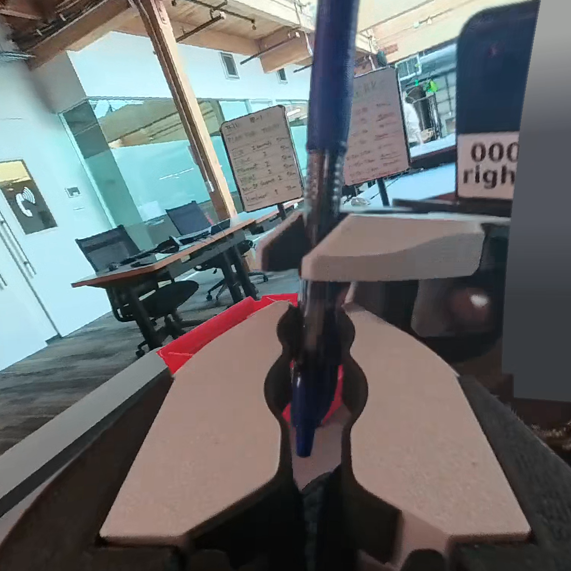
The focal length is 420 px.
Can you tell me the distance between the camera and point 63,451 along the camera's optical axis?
2.155 ft

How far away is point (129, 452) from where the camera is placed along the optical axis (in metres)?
0.076

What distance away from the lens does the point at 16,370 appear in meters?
4.430

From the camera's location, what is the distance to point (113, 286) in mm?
2819

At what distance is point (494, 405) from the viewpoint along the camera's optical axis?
80mm

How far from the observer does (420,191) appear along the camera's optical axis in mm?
2093

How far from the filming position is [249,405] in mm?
85

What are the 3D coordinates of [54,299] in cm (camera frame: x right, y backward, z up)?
(-268.3, -520.2, -23.5)

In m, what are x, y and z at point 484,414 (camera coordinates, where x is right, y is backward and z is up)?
(0.041, -0.078, -0.026)

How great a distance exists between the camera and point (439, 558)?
53 mm

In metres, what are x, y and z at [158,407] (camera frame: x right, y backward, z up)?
(-0.026, -0.086, -0.026)

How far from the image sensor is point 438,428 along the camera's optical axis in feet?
0.248
